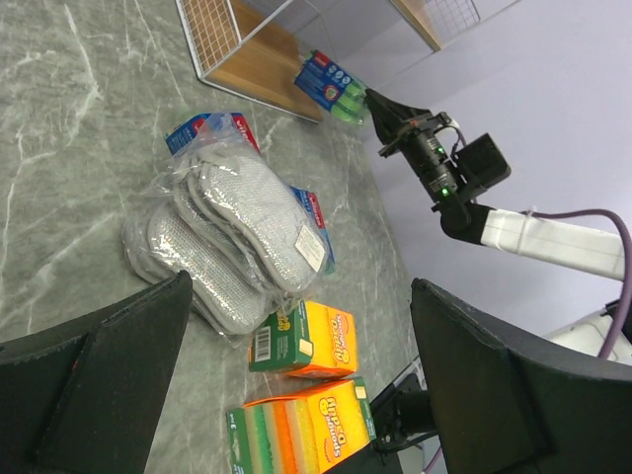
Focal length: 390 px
* **line length the spot at (236, 274) to the spot at (354, 79) (centimeters):** 41
* **camera distance the spot at (197, 117) minus the spot at (492, 347) (centimeters):** 32
* **the spot at (64, 172) observed depth (centimeters):** 33
* **est. distance the spot at (197, 117) to the spot at (375, 190) (centimeters):** 55
